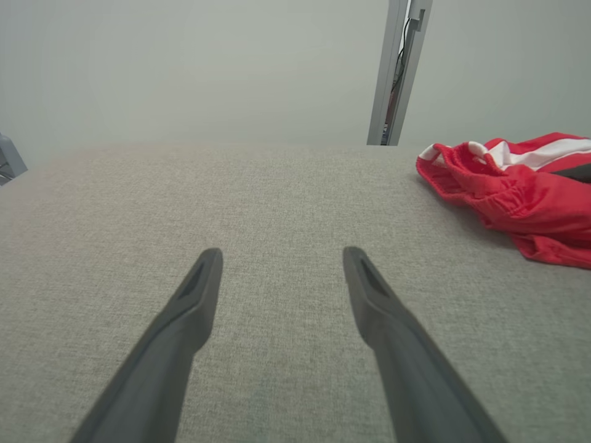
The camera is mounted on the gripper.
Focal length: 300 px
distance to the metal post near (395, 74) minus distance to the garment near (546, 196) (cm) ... 41.8
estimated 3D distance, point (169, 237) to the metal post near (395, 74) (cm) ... 57.4
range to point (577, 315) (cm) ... 17.5
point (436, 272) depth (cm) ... 20.2
